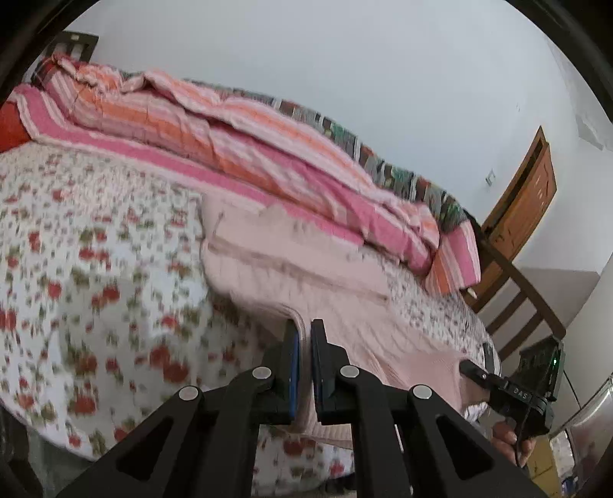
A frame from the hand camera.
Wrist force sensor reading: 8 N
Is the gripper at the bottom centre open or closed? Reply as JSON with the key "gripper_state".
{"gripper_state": "closed"}
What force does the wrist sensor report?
The wrist force sensor reports 8 N.
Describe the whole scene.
A bed with a white floral sheet stands in a room with pale walls and a brown wooden door. A pale pink garment lies spread on it, in front of a bunched pink and orange striped cover. Black gripper fingers reach in from the bottom, and a hand holds another black device on the right.
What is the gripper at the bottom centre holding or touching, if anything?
Part of a pale pink garment
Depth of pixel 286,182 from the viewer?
Approx. 0.561 metres.
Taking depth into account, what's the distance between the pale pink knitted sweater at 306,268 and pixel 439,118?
Approx. 1.032 metres.
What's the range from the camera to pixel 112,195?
Approx. 0.274 metres.
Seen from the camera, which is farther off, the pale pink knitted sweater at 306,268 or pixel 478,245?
Pixel 478,245.
